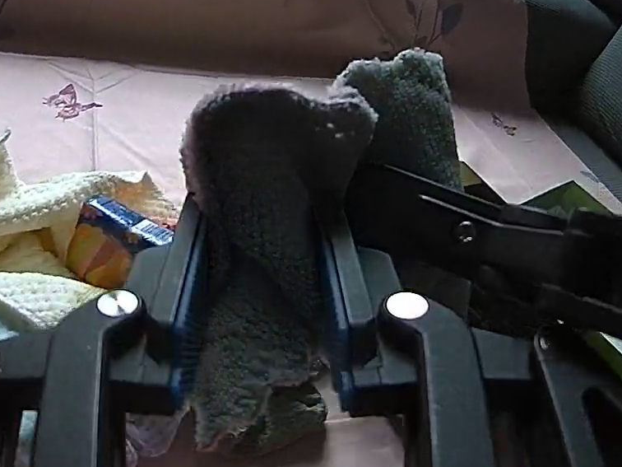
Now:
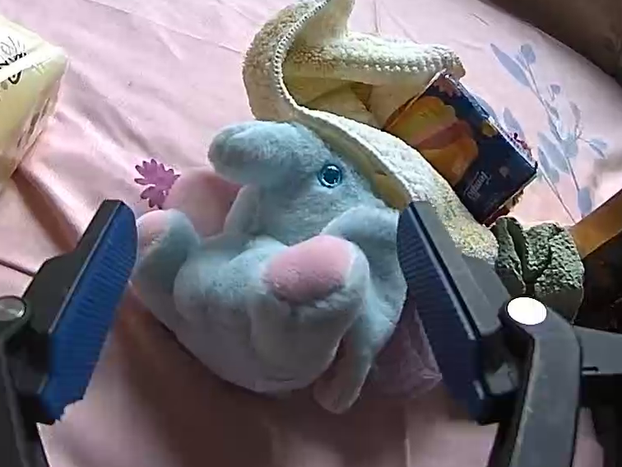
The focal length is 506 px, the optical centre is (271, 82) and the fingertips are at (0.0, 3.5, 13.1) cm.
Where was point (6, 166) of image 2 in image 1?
out of view
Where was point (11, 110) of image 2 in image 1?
out of view
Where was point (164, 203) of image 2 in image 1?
out of view
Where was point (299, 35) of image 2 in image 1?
out of view
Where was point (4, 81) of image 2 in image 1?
out of view
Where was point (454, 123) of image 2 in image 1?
[105, 241]
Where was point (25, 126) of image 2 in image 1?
out of view
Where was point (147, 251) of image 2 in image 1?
out of view
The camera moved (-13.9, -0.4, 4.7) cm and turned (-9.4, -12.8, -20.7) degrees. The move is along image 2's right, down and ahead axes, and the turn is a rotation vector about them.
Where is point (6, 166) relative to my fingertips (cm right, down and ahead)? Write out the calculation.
In image 1: out of view, so can't triangulate
Estimated depth: about 16.6 cm
Right of the camera: about -9.8 cm
Down from the camera: about 3.1 cm
From the fingertips = (right, down, depth) - fingertips = (-9.8, 3.1, 16.6) - (0.0, 3.5, 13.1) = (-9.8, -0.4, 3.5) cm
Would the fingertips close on that exact spot? no
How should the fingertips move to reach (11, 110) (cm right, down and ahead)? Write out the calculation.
In image 1: out of view, so can't triangulate
Estimated depth: about 15.5 cm
Right of the camera: about -8.8 cm
Down from the camera: about 1.0 cm
From the fingertips = (right, down, depth) - fingertips = (-8.8, 1.0, 15.5) - (0.0, 3.5, 13.1) = (-8.8, -2.5, 2.4) cm
Would the fingertips close on that exact spot? no
